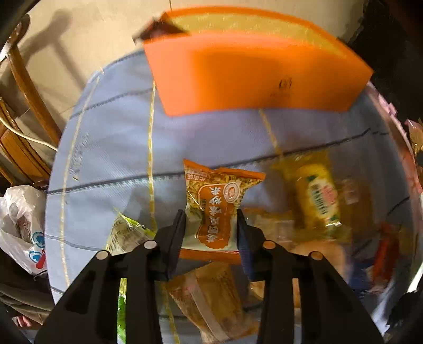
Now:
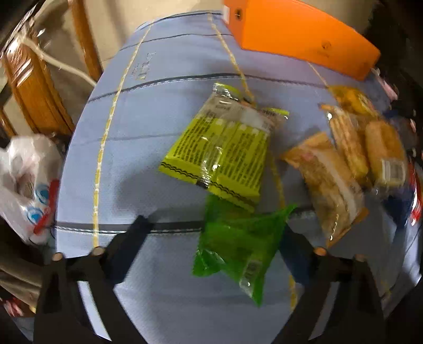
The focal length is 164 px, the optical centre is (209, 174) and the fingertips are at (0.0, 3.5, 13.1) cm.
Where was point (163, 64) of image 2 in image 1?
[95, 153]
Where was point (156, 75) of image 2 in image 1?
[88, 172]
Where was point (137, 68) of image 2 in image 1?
[75, 160]
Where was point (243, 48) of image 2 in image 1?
[170, 115]
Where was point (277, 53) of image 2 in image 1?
[216, 110]
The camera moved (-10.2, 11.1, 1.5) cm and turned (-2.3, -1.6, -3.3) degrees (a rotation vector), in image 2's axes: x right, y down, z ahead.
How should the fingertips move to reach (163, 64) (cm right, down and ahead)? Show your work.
Same point in image 1: (95, 153)
Lens distortion: too large to triangulate
Depth by eye ≈ 18.8 cm
Right of the camera ≈ -6.6 cm
Down from the camera ≈ -15.7 cm
From the fingertips = (right, down, depth) - fingertips = (-6.6, -15.7, 18.8) - (0.0, 3.5, 13.1) = (-6.6, -19.2, 5.7) cm
Would closing now pinch that exact spot? no
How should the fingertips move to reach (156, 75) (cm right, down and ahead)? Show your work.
Same point in image 1: (88, 172)
Lens distortion: too large to triangulate
Depth by eye ≈ 17.7 cm
Right of the camera ≈ -6.9 cm
Down from the camera ≈ -13.1 cm
From the fingertips = (right, down, depth) - fingertips = (-6.9, -13.1, 17.7) - (0.0, 3.5, 13.1) = (-6.9, -16.6, 4.6) cm
Would closing now pinch that exact spot? no
